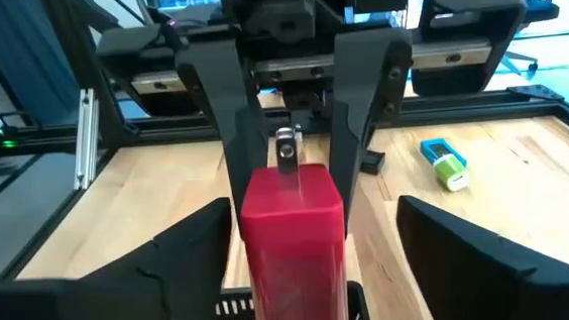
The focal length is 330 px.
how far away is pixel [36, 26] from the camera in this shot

The camera sees pixel [36, 26] at a depth of 2418 mm.

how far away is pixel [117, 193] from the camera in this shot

The camera sees pixel [117, 193] at a depth of 450 mm.

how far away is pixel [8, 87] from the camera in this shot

The camera sees pixel [8, 87] at a depth of 2224 mm.

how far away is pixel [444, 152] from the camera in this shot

The camera sees pixel [444, 152] at a depth of 433 mm.

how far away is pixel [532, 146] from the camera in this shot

The camera sees pixel [532, 146] at a depth of 445 mm.

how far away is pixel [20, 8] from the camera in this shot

The camera sees pixel [20, 8] at a depth of 2302 mm.

